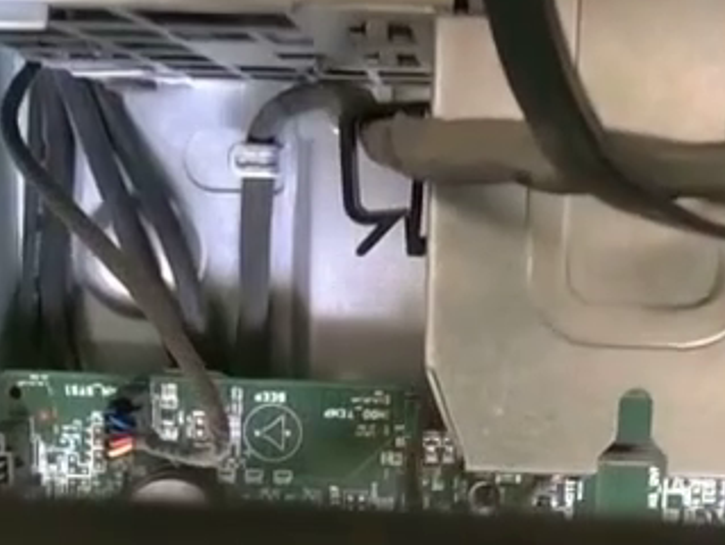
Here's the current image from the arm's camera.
Question: The point at (260, 171) and the point at (562, 291): which of them is farther from the lens?
Answer: That's the point at (260, 171).

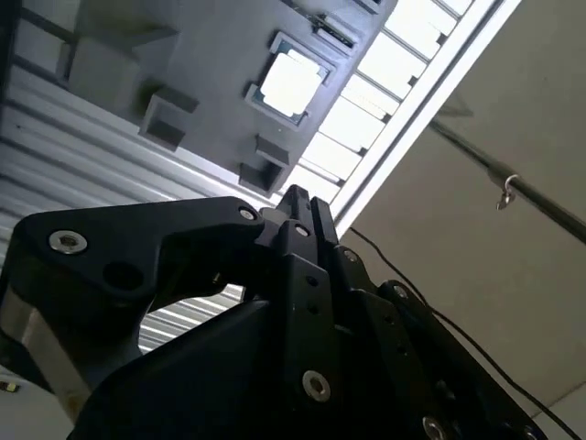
Question: The point at (134, 106) and the point at (79, 363): which of them is farther from the lens?
Answer: That's the point at (134, 106).

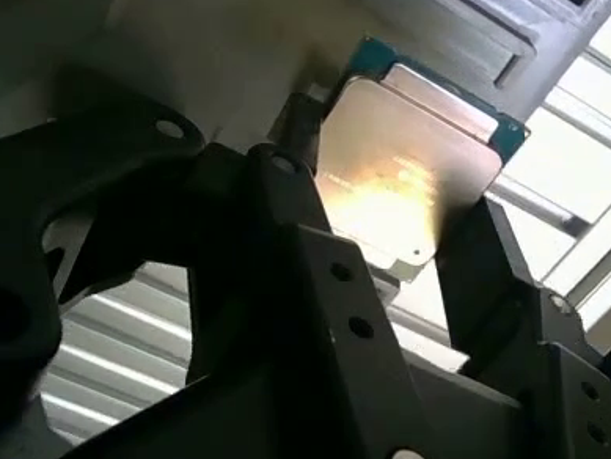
Question: The point at (380, 49) and the point at (550, 79): which of them is farther from the lens?
Answer: That's the point at (550, 79).

